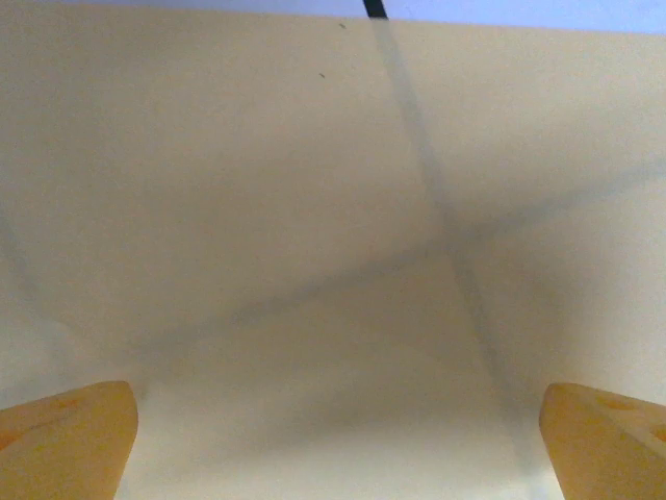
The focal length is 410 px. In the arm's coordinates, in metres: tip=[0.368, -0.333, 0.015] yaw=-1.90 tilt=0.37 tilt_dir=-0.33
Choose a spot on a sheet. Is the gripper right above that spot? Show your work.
Sheet: pixel (312, 208)
Where the gripper would land: (337, 389)
Error right in the picture ~ -0.005 m
Error up in the picture ~ 0.044 m
Picture right, in the arm's axes = (cos(yaw), sin(yaw)) = (cos(-1.90), sin(-1.90)) = (-0.323, -0.946)
Picture up, in the arm's axes = (-sin(yaw), cos(yaw)) = (0.946, -0.323)
Move = error right * picture right + error up * picture up = -0.005 * (-0.323, -0.946) + 0.044 * (0.946, -0.323) = (0.043, -0.009) m
Target = tip + move = (0.368, -0.333) + (0.043, -0.009) = (0.411, -0.342) m
Length of the move = sqrt(0.043**2 + (-0.009)**2) = 0.044 m
Lined up (within 0.02 m)? 0.044 >= 0.02, so no
